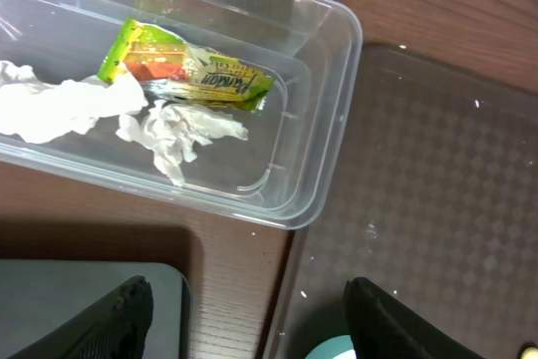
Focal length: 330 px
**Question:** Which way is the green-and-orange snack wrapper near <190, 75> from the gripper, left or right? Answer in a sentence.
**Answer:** With respect to the fingers, the green-and-orange snack wrapper near <190, 75> is located on the left.

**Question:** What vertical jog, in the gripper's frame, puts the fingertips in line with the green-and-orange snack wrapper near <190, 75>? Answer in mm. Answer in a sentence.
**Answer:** The up/down offset of the green-and-orange snack wrapper near <190, 75> from the tool axis, in the gripper's frame, is 34 mm up.

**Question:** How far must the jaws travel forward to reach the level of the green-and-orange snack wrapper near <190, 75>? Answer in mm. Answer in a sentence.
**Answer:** The remaining forward travel before the fingers are even with the green-and-orange snack wrapper near <190, 75> is 196 mm.

